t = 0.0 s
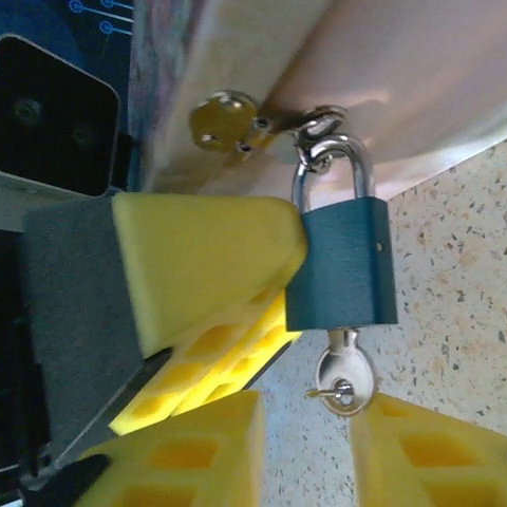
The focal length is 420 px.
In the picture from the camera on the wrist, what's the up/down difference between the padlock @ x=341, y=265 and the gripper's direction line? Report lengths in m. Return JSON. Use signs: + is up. {"up_m": 0.037}
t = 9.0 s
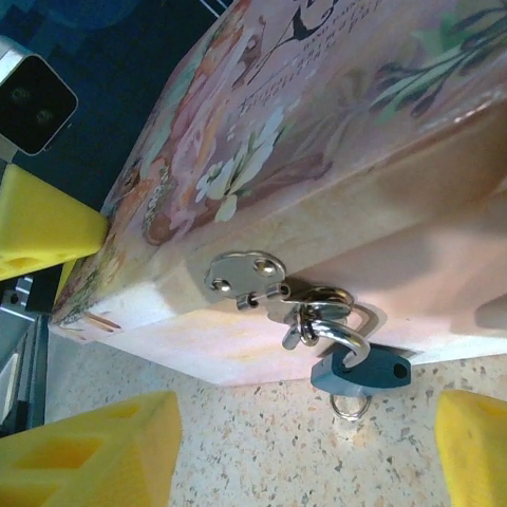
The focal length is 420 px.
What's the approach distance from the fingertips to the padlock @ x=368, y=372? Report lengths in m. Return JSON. {"value_m": 0.023}
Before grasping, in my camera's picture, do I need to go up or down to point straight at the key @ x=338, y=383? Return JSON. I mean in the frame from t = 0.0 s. {"value": "up"}
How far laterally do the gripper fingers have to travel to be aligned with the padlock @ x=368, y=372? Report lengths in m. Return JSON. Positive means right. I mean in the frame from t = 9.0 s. {"right_m": 0.018}
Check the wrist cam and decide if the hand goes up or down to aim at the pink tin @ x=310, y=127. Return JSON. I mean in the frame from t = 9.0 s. {"value": "up"}
